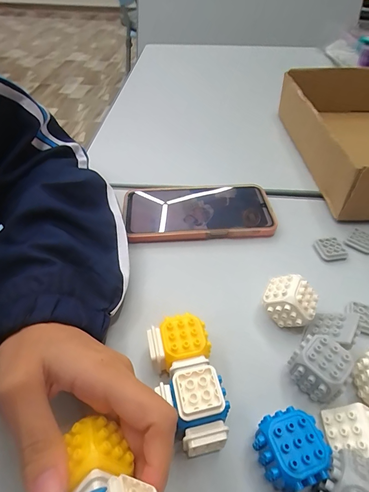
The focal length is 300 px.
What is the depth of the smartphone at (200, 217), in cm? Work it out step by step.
Opposite edges: (123, 217), (273, 210)
Physical size parallel to the image plane ≈ 17.4 cm
Size in pixels = √((273 − 123)² + (217 − 210)²) = 150 px
Depth = focal length × physical size / size in pixels = 300 × 17.4 / 150 = 34.8 cm
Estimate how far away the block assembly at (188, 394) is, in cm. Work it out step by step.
Opposite edges: (166, 316), (209, 452)
Physical size parallel to the image plane ≈ 9.7 cm
Size in pixels = √((209 − 166)² + (452 − 316)²) = 143 px
Depth = focal length × physical size / size in pixels = 300 × 9.7 / 143 = 20.3 cm
